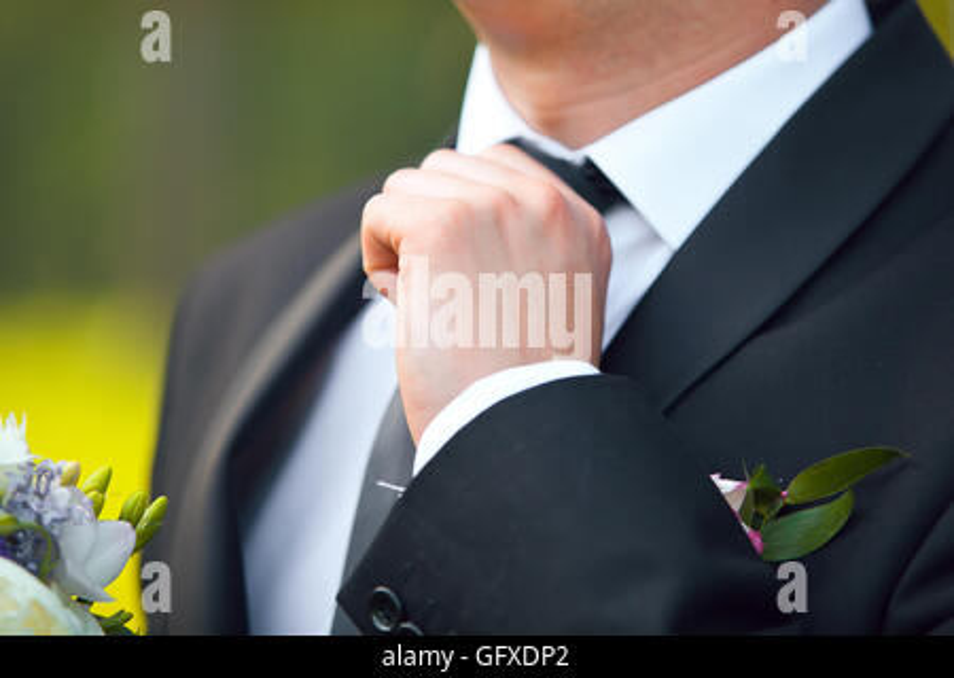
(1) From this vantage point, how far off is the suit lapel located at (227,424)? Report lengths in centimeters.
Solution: That's 91.3 cm.
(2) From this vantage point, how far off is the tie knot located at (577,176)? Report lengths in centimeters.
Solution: That's 83.5 cm.
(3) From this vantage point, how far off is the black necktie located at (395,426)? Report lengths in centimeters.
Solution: That's 83.0 cm.
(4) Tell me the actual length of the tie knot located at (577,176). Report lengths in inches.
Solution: close to 2.3 in
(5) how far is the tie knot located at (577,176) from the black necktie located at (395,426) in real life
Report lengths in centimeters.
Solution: It comes to 13.7 cm.
